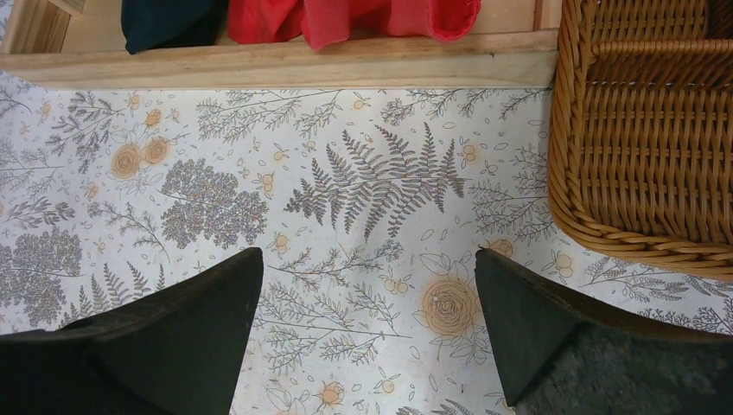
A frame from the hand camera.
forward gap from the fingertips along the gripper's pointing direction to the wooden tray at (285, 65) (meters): 0.210
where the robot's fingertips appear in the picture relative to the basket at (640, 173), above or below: below
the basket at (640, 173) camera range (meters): 0.255
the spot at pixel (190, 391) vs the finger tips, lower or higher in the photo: lower
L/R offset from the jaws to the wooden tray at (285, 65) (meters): 0.070 left
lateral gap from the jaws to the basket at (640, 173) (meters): 0.186 right
